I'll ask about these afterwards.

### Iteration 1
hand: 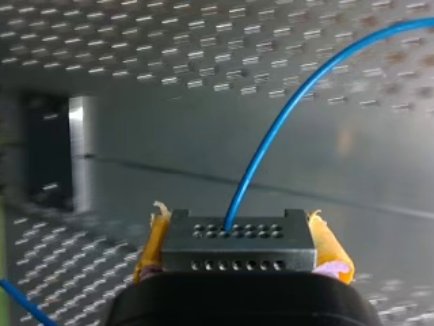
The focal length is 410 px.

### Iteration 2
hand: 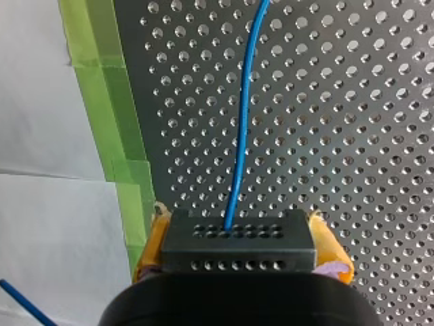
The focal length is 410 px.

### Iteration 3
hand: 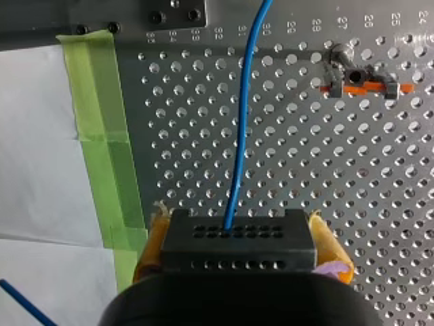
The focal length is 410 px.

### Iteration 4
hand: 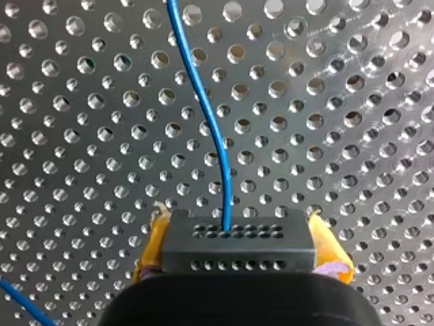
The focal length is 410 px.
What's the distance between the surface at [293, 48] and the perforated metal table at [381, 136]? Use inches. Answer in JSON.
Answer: {"result_in": 2.8}
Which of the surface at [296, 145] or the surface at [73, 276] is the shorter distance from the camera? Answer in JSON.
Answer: {"result": "surface at [296, 145]"}
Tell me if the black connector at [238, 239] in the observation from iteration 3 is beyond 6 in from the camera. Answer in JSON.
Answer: {"result": false}
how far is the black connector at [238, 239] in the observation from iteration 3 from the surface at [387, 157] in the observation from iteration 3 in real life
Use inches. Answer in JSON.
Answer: {"result_in": 11.0}
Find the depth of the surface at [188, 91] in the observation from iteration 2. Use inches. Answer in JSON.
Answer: {"result_in": 14.5}
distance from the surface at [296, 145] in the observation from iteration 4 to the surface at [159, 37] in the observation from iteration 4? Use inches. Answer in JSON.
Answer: {"result_in": 3.7}
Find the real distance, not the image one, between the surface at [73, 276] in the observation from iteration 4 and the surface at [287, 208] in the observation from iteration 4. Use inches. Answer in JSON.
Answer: {"result_in": 6.5}
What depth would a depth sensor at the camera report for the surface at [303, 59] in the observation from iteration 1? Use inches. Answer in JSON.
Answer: {"result_in": 10.7}
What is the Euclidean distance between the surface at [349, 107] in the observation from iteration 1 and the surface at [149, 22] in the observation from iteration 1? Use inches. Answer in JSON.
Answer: {"result_in": 6.0}
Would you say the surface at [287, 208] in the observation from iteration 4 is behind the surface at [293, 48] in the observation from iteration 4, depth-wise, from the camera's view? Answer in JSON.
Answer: {"result": true}
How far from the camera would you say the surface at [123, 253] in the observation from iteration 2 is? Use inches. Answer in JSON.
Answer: {"result_in": 18.7}
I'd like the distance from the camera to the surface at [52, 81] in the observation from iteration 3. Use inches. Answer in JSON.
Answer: {"result_in": 15.4}
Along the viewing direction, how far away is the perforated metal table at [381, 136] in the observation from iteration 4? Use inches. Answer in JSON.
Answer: {"result_in": 8.9}
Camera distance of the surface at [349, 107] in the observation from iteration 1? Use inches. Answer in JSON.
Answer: {"result_in": 10.6}
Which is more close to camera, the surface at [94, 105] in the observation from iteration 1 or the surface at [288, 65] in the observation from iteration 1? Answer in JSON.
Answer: {"result": "surface at [288, 65] in the observation from iteration 1"}
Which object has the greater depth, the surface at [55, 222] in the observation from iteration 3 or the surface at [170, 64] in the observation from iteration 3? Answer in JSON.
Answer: {"result": "surface at [55, 222] in the observation from iteration 3"}
